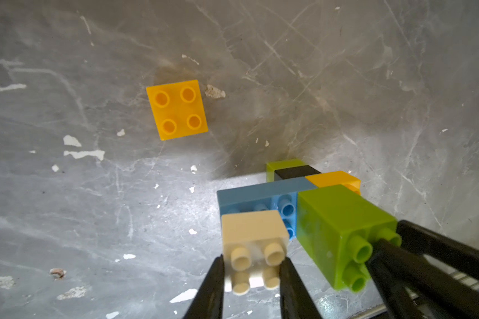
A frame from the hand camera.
If a box is put right beside the blue brick located at (274, 195) on its left-hand side in the picture, is it horizontally closer to the yellow lego brick located at (175, 100) than the blue brick located at (274, 195) is?
Answer: Yes.
With x increasing to the right across the image, is the x-coordinate of the blue brick located at (274, 195) greater than that of the yellow lego brick located at (175, 100)?
Answer: Yes.
Imagine wiping the image blank with a sideways stroke beginning at the right border. Does the lime green brick located at (341, 223) vanish ahead of the centre point?
Answer: Yes.
